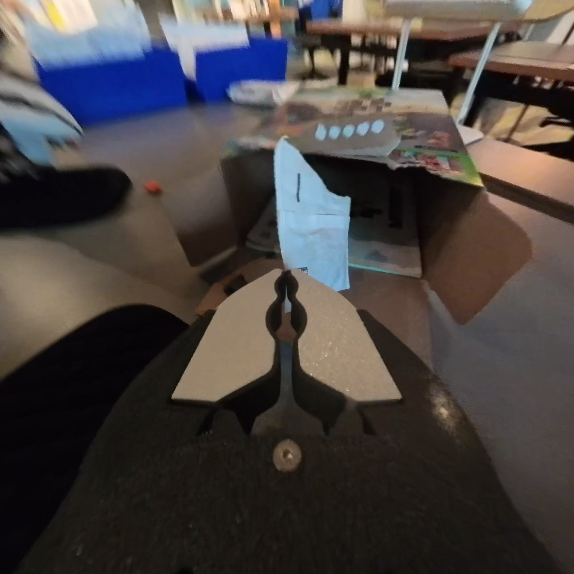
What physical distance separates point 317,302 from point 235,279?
0.129 metres

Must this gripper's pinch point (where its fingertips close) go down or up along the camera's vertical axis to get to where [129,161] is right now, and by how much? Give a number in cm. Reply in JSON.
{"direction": "up", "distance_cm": 20.5}

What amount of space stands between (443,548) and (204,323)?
0.080 metres

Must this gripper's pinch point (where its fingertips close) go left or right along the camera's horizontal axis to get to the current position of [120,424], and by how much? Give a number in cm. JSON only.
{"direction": "left", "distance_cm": 4.1}

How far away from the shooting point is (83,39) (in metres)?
0.542

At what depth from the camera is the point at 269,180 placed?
28.6 centimetres

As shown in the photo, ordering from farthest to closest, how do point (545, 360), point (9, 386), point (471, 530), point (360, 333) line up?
point (545, 360), point (9, 386), point (360, 333), point (471, 530)

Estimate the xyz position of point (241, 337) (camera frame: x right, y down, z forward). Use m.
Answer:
(-0.016, 0.017, 0.083)

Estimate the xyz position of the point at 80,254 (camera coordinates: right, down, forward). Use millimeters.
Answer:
(-223, -35, 260)

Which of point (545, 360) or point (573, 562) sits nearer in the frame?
point (573, 562)

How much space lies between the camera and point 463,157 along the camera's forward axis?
183mm

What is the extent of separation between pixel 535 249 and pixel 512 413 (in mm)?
191

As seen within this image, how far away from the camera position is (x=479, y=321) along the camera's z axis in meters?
0.196

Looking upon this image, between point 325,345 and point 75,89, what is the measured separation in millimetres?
740

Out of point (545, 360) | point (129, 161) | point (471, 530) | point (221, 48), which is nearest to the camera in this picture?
point (471, 530)

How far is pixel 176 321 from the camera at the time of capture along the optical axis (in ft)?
0.608

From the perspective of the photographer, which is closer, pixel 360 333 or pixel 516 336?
pixel 360 333

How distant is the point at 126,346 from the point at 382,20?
9.175 ft

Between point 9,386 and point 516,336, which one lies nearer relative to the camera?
point 9,386

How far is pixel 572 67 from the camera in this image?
0.980 metres

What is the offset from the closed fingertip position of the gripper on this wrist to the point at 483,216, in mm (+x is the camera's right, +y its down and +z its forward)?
(127, -37, 11)

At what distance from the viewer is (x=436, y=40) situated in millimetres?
1358

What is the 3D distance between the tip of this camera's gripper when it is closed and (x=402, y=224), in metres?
0.195

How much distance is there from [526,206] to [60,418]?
49.0 cm

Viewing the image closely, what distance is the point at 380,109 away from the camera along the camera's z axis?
0.263 metres

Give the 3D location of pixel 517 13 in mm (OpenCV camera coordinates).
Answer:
(288, -342, 301)

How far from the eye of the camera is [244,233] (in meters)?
0.264
